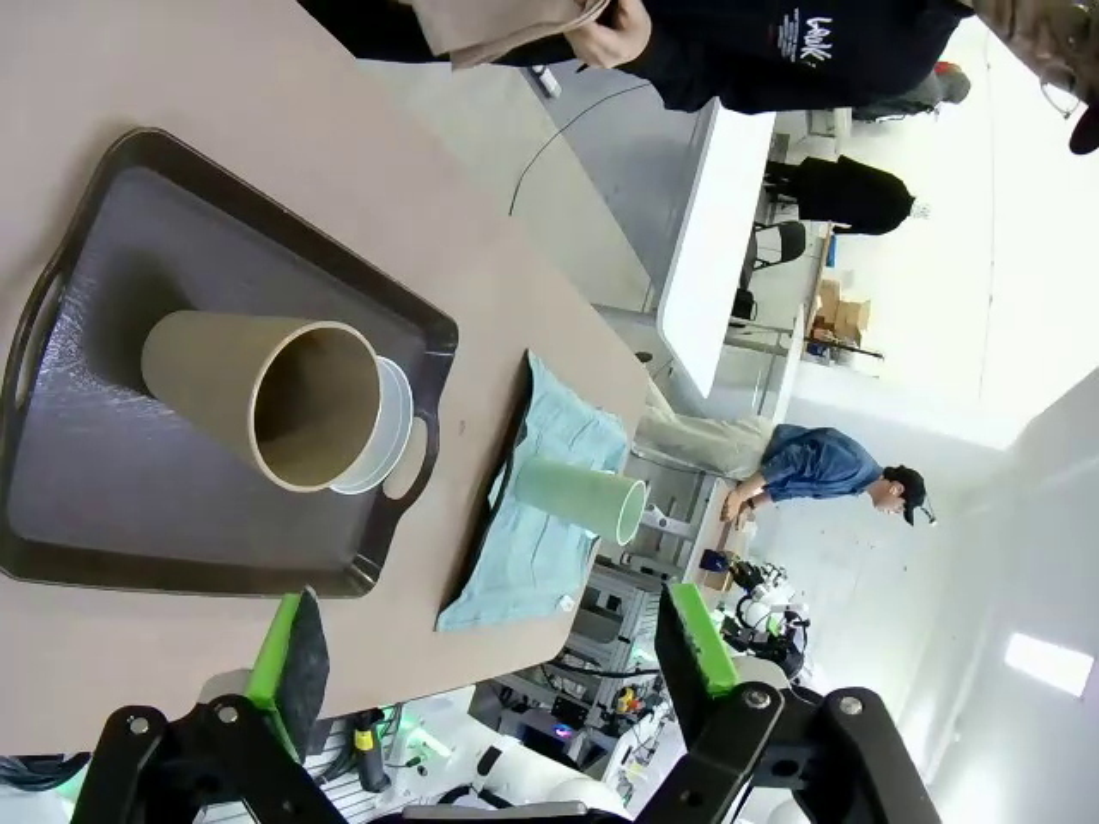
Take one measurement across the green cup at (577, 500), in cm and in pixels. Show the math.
Real size ≈ 6.9 cm
Opposite edges: (571, 520), (588, 469)
Size in the image = sqrt((588 - 571)^2 + (520 - 469)^2) = 54 px
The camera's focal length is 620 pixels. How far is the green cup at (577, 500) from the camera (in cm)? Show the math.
Depth = focal length * real size / size in the image = 620 * 6.9 / 54 = 79.2 cm
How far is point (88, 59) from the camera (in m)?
0.26
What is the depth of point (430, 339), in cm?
60.7
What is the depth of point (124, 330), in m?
0.34
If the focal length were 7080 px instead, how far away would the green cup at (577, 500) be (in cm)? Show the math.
Depth = focal length * real size / size in the image = 7080 * 6.9 / 54 = 904.7 cm
